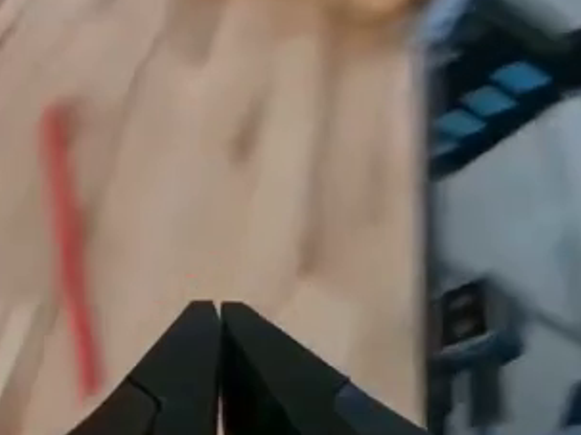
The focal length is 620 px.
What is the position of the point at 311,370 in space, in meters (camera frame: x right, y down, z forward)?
(0.002, 0.019, 0.078)

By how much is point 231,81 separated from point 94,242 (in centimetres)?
17.0

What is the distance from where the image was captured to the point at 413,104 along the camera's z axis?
54.4 centimetres

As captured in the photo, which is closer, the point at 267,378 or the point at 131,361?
the point at 267,378

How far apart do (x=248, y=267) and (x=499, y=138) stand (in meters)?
0.55

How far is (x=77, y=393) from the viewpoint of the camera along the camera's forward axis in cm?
25.8

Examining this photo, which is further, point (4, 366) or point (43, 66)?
point (43, 66)

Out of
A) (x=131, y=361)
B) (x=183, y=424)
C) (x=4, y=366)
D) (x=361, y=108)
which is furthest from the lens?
(x=361, y=108)

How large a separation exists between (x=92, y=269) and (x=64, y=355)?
4.7cm

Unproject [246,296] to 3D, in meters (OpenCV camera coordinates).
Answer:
(-0.025, 0.043, 0.340)

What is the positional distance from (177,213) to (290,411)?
11.02 inches

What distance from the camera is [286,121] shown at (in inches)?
17.10

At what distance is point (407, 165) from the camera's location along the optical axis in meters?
0.49

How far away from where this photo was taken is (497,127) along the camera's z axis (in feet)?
2.61

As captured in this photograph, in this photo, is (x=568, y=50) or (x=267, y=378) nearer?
(x=267, y=378)

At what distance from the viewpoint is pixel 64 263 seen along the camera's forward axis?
28.4cm

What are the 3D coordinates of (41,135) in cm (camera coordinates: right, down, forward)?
(-13.1, -4.4, 31.0)

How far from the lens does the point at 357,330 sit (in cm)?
37.6

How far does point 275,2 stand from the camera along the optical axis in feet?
1.64

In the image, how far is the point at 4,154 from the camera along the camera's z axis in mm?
292

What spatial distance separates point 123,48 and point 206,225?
0.13m

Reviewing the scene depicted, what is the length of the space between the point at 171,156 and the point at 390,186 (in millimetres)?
176

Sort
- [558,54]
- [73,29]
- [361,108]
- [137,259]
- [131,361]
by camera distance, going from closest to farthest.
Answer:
[131,361], [137,259], [73,29], [361,108], [558,54]
